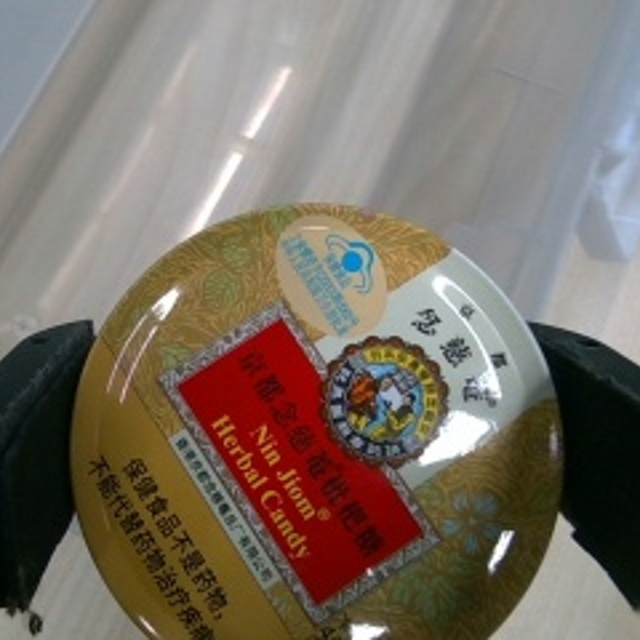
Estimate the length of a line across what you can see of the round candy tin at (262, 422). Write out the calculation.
True size ≈ 6.7 cm
Edge pixels: (75, 424), (555, 419)
Size in the image = √((555 − 75)² + (424 − 419)²) = 480 px
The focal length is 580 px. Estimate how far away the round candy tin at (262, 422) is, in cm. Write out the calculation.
Depth = focal length × true size / size in the image = 580 × 6.7 / 480 = 8.1 cm
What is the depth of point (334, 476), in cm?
7.7
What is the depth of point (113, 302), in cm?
23.9
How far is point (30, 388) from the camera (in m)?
0.075
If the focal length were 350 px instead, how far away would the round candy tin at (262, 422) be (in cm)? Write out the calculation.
Depth = focal length × true size / size in the image = 350 × 6.7 / 480 = 4.9 cm
